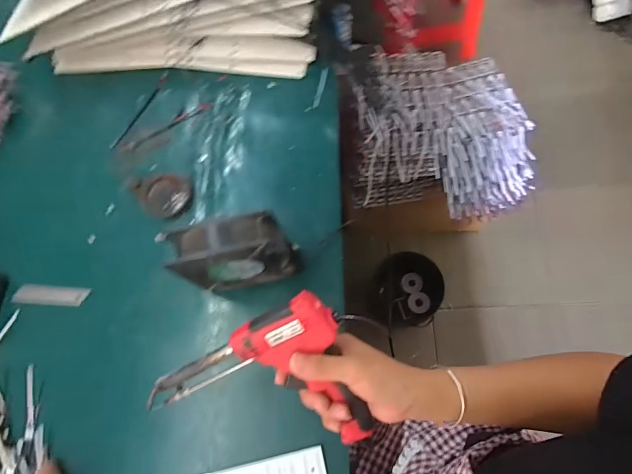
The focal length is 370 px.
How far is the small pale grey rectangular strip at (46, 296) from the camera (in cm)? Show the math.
Endpoints: (14, 293), (87, 297)
Actual size ≈ 9.7 cm
Size in the image = sqrt((87 - 14)^2 + (297 - 293)^2) = 73 px
Distance = focal length * actual size / size in the image = 370 * 9.7 / 73 = 49.2 cm
